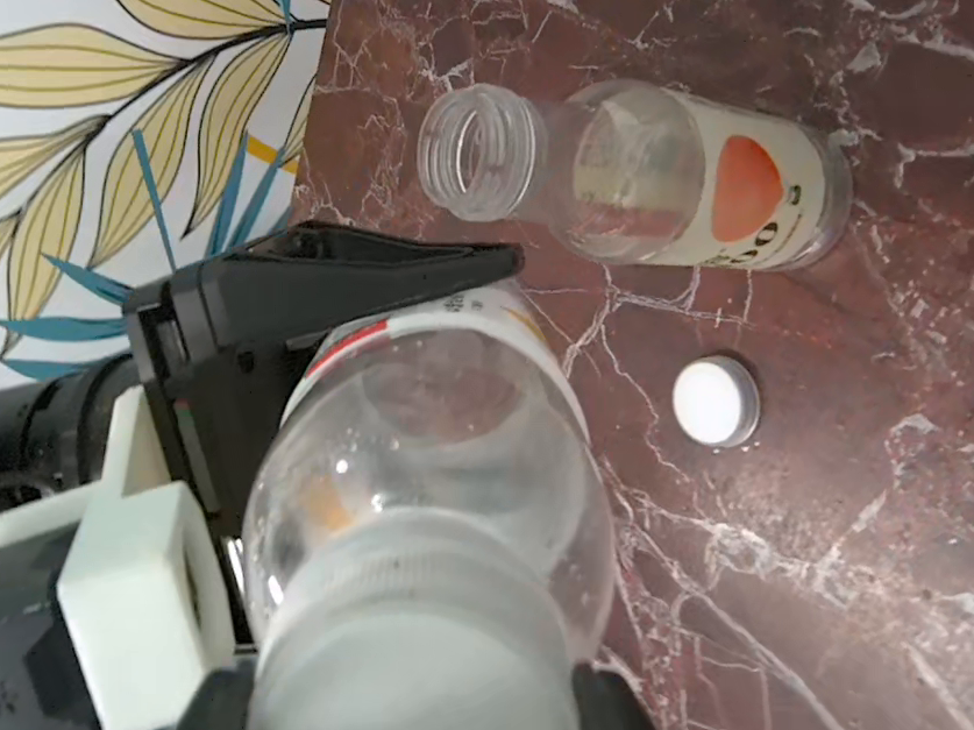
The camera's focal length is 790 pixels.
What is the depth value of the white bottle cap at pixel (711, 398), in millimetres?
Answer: 381 millimetres.
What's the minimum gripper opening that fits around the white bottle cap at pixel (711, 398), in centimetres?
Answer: 4 centimetres.
